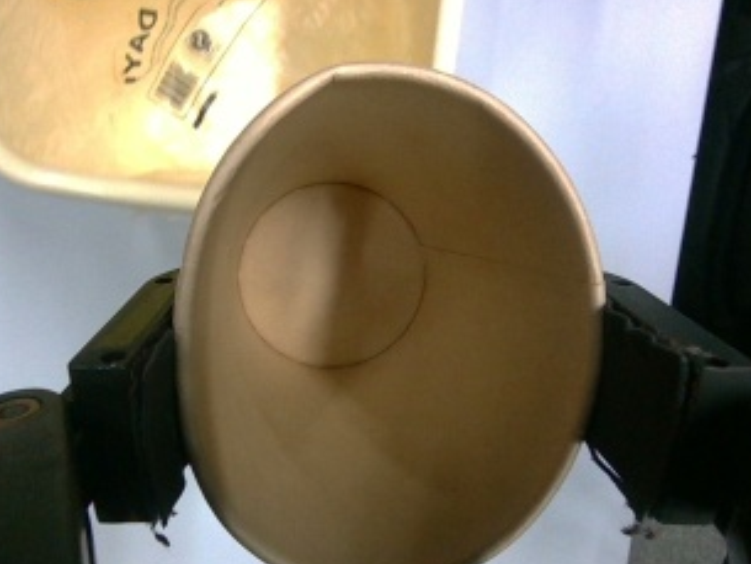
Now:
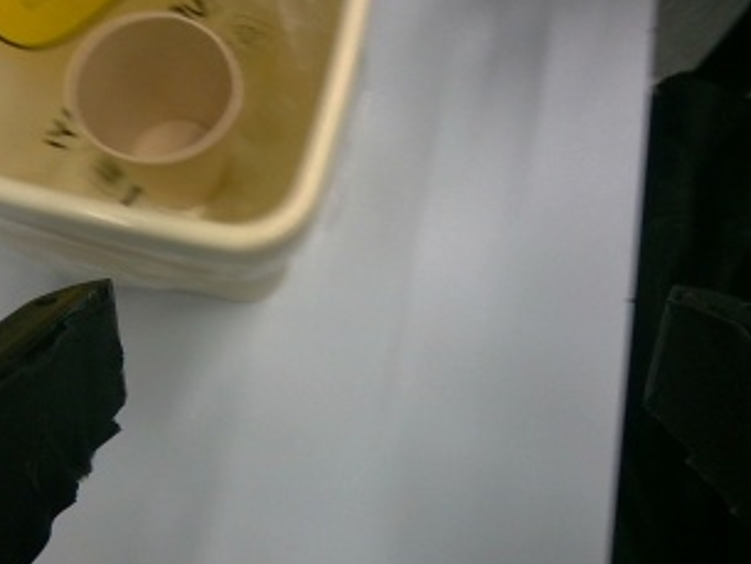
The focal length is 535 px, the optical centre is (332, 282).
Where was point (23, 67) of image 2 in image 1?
[88, 14]
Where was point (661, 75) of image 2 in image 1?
out of view
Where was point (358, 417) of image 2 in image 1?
hidden
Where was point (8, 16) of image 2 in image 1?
out of view
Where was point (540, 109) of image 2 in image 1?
out of view
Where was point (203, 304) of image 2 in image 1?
hidden
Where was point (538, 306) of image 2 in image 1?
[604, 173]
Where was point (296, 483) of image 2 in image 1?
hidden
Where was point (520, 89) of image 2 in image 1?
out of view
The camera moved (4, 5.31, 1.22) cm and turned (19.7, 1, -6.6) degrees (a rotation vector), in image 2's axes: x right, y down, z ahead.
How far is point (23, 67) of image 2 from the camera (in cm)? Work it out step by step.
In image 1: (88, 14)
Lens distortion: small
With the camera's turn undone = (88, 14) rotated by (-19.7, -1, 6.6) degrees = (123, 193)
Disparity in y = 193 − 67 = 126 px
Pixels from centre = 193 − 282 = -89 px
Depth = (focal length × move down − pixels from centre × move ahead) / disparity = (535 × 5.31 − (-89) × 1.22) / 126 = (2840.85 − (-108.58)) / 126 = 2949.43 / 126 = 23.4 cm
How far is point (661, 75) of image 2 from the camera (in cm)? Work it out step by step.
In image 1: out of view, so can't triangulate
Estimated depth ≈ 38.6 cm
